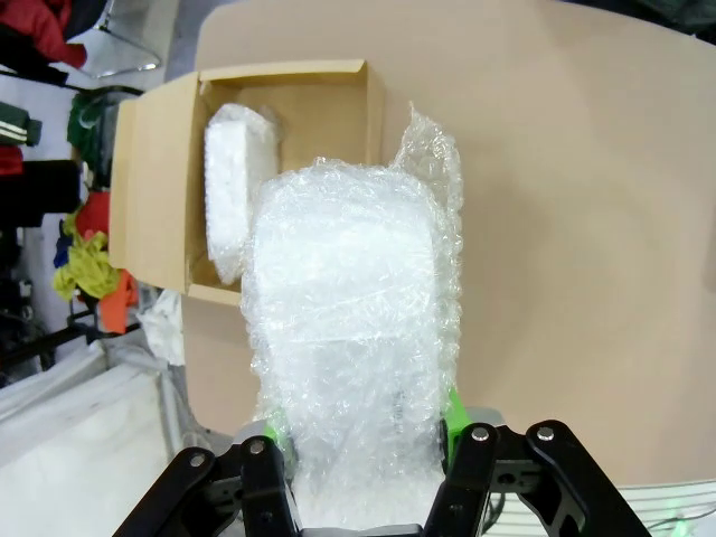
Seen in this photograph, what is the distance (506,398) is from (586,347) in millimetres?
112

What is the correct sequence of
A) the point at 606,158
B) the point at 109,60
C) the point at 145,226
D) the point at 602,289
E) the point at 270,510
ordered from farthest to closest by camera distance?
the point at 109,60 → the point at 145,226 → the point at 602,289 → the point at 606,158 → the point at 270,510

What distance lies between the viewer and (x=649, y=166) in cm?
36.1

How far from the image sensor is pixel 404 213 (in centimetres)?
10.2

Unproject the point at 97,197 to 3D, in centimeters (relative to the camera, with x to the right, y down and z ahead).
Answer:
(-103.2, -30.4, 134.1)

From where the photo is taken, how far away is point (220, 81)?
14.70 inches

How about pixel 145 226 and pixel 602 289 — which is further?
pixel 145 226

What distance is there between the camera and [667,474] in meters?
0.41

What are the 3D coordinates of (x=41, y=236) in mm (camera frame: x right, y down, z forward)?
(-1748, -211, 1730)

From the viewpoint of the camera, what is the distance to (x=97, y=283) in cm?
134.5

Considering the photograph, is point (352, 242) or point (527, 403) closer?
point (352, 242)

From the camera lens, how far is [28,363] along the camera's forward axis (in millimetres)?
1805

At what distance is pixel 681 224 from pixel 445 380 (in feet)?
1.41

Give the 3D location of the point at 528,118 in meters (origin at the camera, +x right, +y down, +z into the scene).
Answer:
(0.177, -0.167, 0.386)

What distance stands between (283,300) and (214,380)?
482 mm

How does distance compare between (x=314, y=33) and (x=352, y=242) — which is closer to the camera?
(x=352, y=242)

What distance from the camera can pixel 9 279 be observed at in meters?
1.81

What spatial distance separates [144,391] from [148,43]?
4.996 ft

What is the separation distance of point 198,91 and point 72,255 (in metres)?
1.36

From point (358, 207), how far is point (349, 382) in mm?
47

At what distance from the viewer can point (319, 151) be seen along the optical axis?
44.1 centimetres

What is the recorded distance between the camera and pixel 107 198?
1340 mm

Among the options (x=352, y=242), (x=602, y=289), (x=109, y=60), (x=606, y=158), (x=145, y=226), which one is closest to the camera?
(x=352, y=242)
